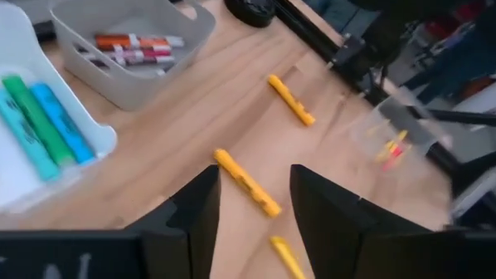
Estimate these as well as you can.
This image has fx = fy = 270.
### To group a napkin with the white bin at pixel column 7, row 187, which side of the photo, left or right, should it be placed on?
left

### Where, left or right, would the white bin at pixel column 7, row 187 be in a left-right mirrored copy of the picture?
right

